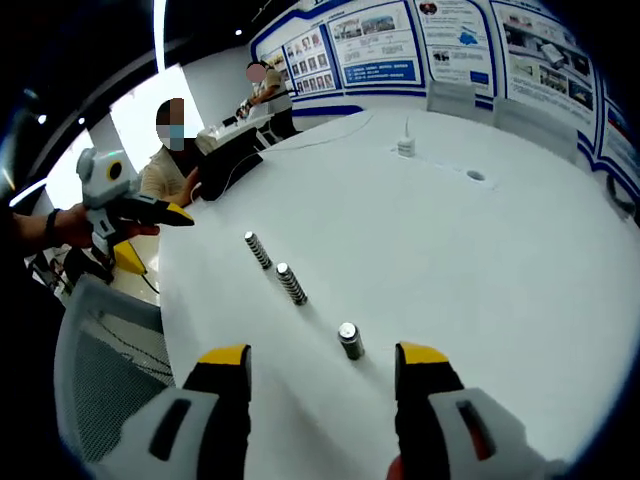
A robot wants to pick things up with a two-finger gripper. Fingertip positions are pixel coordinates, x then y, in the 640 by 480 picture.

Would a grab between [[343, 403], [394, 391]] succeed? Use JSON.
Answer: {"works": false, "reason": "misses"}

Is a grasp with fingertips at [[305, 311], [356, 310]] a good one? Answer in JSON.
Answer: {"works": false, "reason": "misses"}

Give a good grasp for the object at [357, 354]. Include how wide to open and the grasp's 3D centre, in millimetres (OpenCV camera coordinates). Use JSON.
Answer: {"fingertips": [[329, 351], [373, 335]], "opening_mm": 38, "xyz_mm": [22, 77, 156]}

